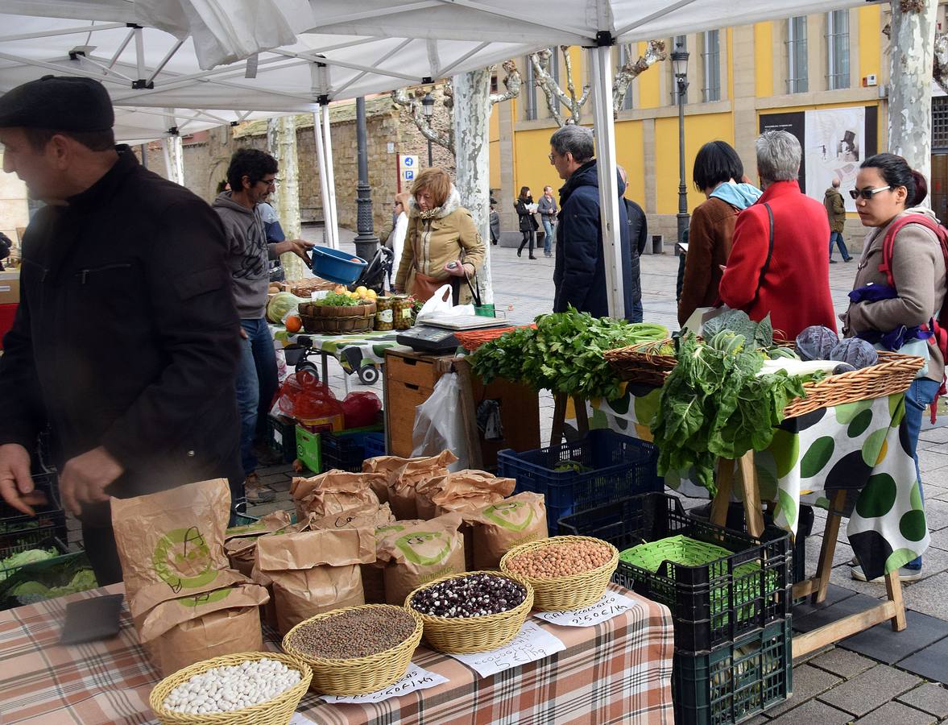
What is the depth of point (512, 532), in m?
2.598
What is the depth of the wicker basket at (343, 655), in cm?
188.2
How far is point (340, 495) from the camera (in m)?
2.814
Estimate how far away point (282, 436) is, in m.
6.500
